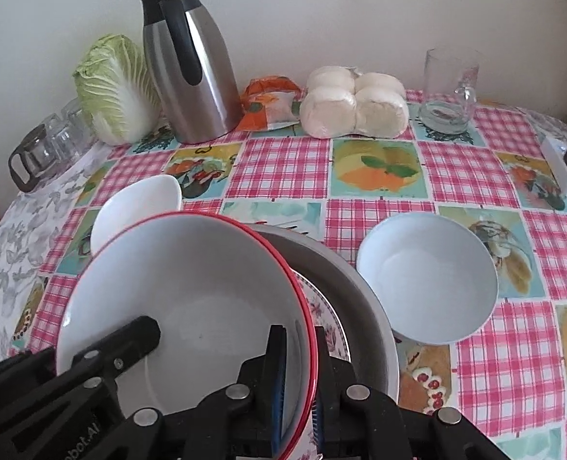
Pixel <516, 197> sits 28.8 cm from the camera.
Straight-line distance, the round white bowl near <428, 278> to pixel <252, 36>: 51.0 cm.
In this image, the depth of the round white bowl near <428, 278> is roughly 22.2 cm.
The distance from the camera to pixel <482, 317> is 17.0 cm.
